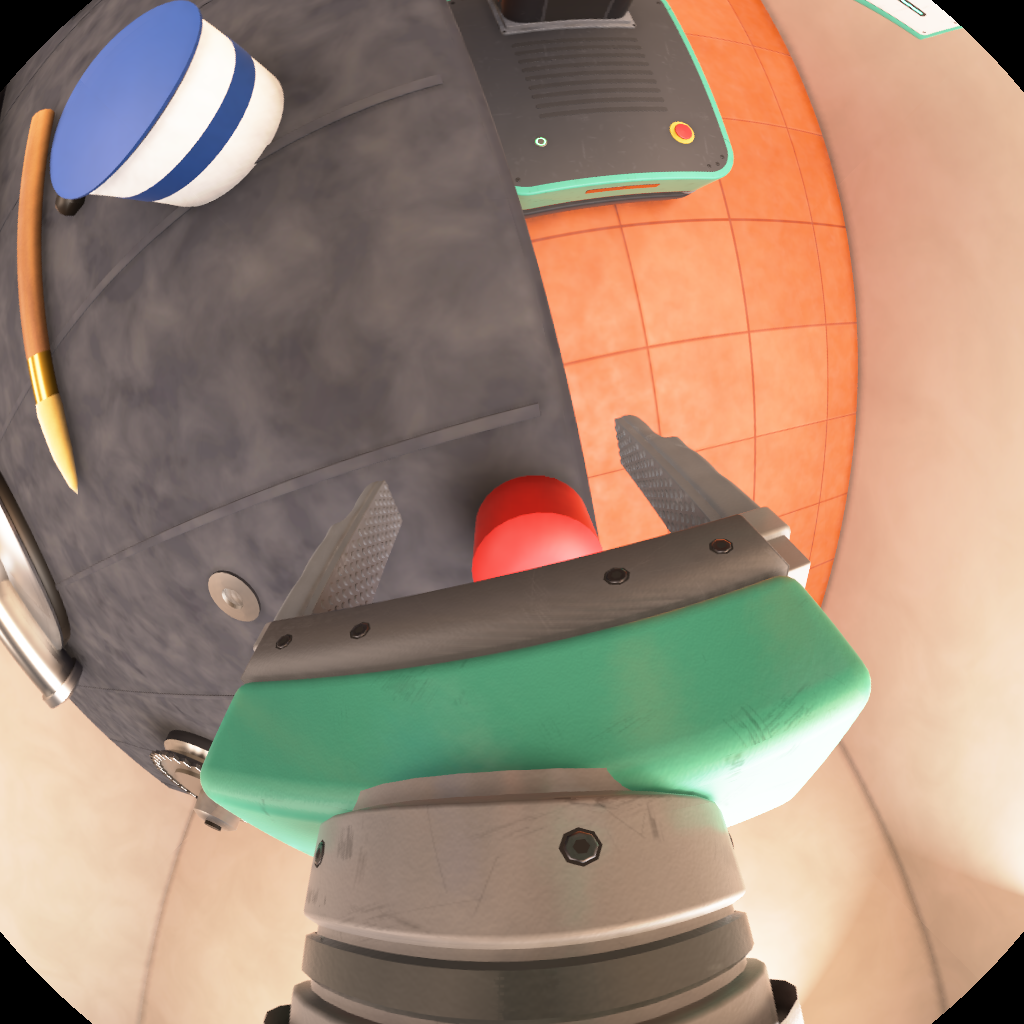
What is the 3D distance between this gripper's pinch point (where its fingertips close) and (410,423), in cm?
6.5

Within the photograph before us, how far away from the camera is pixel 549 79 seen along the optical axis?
14.99 inches

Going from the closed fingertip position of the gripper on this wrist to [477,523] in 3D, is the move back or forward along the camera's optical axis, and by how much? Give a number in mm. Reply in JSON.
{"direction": "forward", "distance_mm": 42}

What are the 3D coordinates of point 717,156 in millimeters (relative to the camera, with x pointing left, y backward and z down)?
(-367, -442, -635)

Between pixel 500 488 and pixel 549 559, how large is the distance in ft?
0.18

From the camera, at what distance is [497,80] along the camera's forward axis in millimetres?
381

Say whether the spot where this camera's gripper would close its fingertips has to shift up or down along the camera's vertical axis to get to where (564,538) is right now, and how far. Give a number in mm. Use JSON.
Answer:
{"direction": "down", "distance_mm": 32}

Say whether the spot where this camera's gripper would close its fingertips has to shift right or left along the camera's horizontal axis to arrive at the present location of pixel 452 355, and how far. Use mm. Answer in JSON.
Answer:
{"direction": "left", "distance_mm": 27}

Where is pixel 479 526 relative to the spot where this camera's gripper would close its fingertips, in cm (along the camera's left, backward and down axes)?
(1.3, -3.1, 2.7)

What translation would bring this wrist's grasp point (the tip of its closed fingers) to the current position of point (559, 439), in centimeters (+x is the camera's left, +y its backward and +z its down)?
(-3.1, -3.5, -2.1)

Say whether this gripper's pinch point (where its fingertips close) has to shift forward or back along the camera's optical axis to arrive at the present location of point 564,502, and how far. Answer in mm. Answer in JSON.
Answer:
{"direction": "forward", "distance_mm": 20}

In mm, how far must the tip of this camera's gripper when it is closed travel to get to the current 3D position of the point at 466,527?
70

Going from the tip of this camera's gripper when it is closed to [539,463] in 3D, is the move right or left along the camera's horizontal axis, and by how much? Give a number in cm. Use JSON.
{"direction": "right", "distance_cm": 2.0}

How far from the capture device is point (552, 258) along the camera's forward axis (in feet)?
2.49

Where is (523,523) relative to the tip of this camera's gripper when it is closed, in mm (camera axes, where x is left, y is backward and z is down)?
(-10, -4, 25)

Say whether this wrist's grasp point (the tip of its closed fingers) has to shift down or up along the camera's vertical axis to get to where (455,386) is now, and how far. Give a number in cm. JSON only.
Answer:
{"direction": "up", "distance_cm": 4.7}

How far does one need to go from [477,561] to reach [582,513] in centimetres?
6.0

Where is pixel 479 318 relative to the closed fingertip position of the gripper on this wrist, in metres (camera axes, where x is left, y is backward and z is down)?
(0.012, -0.001, -0.079)

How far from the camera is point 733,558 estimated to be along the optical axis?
6.3 centimetres

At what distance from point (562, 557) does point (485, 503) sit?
0.198 ft
